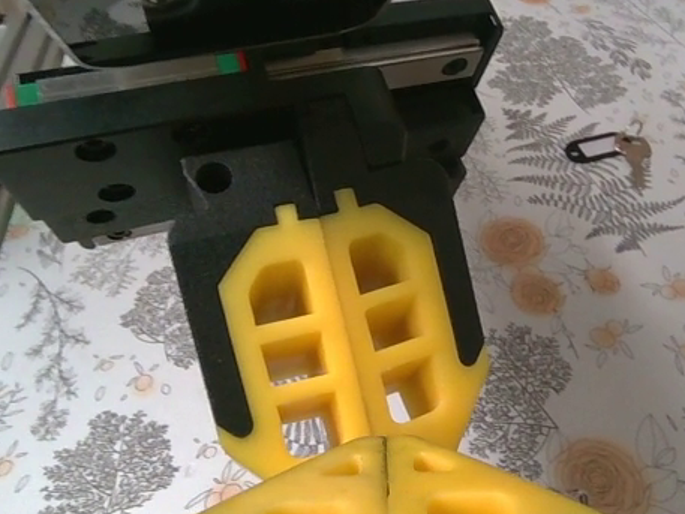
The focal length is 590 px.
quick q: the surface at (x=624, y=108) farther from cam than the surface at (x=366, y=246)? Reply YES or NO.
YES
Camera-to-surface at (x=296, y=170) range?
Maybe 111 mm.
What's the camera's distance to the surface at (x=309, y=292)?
That's 105 mm.
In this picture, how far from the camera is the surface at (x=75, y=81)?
114 mm.
